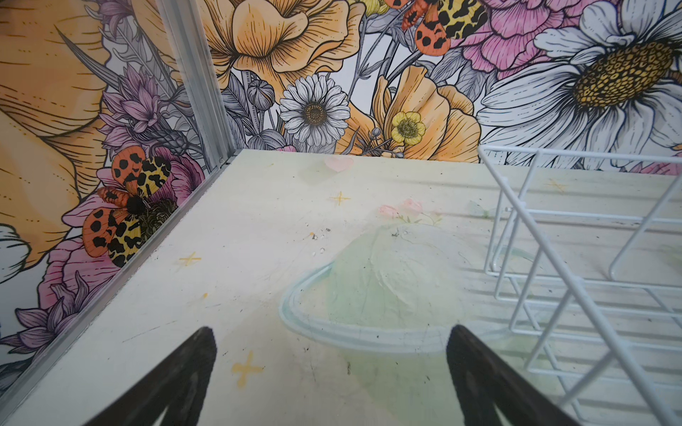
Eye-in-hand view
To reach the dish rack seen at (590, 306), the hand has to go right.
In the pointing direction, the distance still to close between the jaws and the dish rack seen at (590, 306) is 7 mm.
